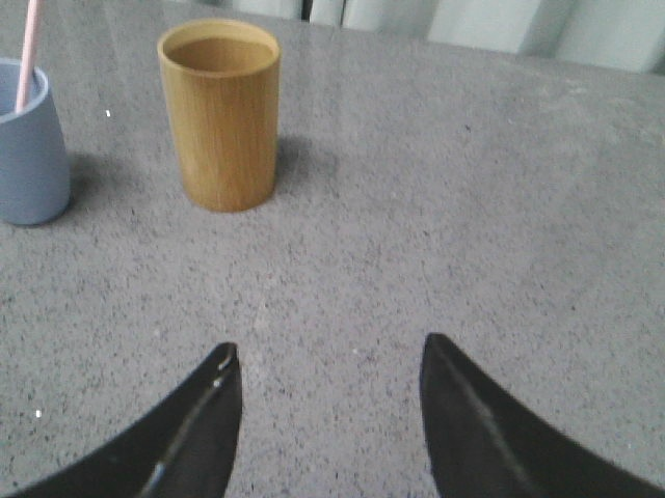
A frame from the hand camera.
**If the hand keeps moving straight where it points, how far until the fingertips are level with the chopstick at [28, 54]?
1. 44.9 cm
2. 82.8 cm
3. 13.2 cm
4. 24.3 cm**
4

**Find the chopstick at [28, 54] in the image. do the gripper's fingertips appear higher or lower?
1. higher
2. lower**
2

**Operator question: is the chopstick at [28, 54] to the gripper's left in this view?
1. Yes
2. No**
1

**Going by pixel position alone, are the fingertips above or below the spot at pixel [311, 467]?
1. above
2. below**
1

